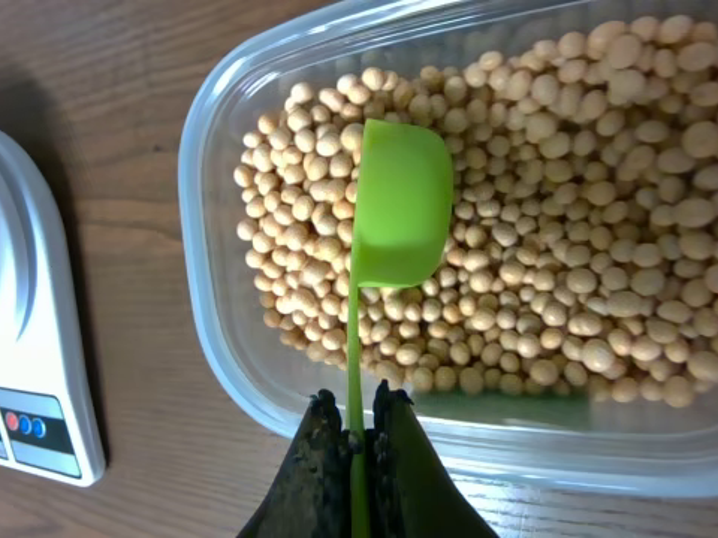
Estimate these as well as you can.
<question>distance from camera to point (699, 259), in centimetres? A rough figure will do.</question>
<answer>11 centimetres</answer>
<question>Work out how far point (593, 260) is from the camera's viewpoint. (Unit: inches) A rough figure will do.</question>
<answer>5 inches</answer>
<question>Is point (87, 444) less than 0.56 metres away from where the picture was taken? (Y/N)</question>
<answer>Y</answer>
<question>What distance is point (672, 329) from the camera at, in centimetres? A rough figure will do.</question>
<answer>12 centimetres</answer>
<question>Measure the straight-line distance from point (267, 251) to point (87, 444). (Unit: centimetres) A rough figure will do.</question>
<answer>20 centimetres</answer>
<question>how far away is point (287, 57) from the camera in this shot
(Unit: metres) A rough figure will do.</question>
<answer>0.13 metres</answer>
